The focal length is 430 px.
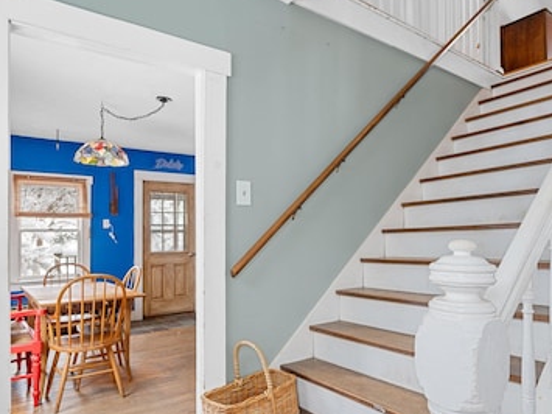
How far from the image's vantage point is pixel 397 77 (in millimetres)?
2881

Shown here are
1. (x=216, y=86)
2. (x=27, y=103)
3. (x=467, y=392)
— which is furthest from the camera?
(x=27, y=103)

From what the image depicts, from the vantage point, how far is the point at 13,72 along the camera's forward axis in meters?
3.57

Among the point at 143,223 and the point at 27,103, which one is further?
the point at 143,223

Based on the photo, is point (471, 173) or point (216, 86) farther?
point (471, 173)

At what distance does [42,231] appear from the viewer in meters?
5.81

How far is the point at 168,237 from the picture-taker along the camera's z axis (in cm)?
668

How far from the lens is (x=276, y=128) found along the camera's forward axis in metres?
2.30

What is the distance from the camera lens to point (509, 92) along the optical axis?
10.8 feet

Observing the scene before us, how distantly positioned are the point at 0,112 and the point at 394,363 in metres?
1.80

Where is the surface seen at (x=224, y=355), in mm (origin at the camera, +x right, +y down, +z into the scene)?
(-234, 702, 2020)

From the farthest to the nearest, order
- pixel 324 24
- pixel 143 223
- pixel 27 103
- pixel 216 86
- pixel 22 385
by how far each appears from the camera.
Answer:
pixel 143 223 → pixel 27 103 → pixel 22 385 → pixel 324 24 → pixel 216 86

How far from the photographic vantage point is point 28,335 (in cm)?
319

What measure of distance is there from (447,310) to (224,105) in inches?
61.8

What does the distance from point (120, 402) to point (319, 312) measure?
1.69 metres

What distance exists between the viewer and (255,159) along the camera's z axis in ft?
7.23

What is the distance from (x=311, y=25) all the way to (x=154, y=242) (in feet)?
15.6

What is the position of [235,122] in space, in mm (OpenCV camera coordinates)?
(-186, -402, 2148)

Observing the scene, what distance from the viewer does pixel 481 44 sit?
398 cm

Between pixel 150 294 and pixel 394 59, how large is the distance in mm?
4889

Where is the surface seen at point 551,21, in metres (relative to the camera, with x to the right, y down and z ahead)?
(2.44, -1.63, 3.78)

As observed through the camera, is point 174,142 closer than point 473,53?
No

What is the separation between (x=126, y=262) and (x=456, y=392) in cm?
600
